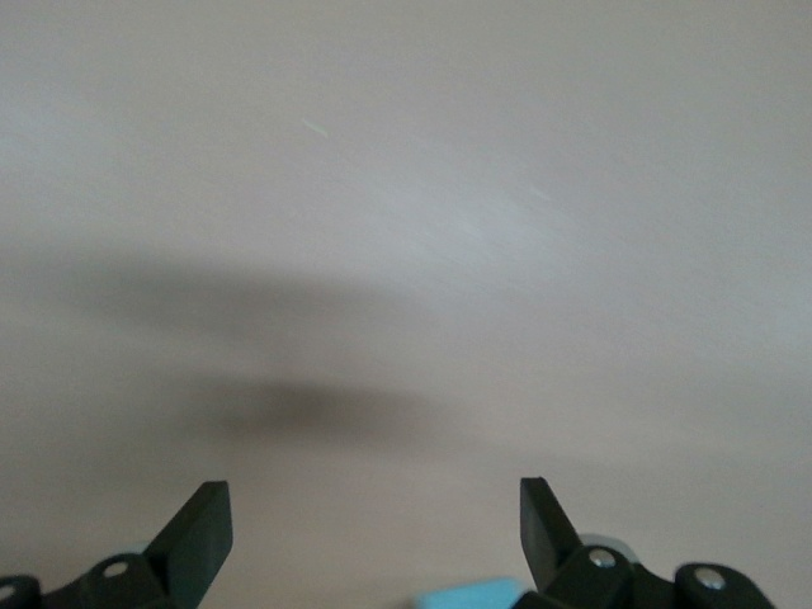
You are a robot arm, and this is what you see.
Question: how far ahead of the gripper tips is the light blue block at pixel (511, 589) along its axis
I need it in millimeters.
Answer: 130 millimeters

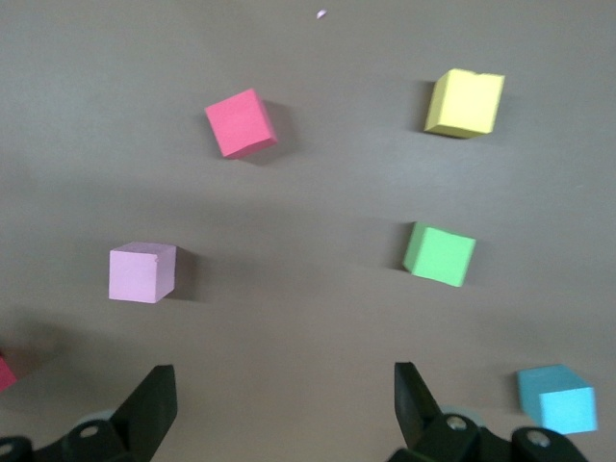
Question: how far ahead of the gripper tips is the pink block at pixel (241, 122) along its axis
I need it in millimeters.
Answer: 280 millimeters

